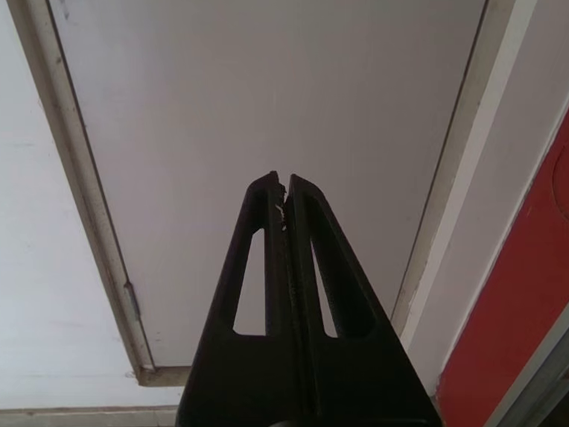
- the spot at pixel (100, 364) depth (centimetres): 99.1
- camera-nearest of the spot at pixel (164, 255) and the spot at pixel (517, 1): spot at pixel (517, 1)
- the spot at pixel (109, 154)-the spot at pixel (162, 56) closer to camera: spot at pixel (162, 56)
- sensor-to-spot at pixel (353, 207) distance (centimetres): 78.0
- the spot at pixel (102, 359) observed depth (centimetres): 97.9
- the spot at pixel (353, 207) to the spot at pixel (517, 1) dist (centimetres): 34.6
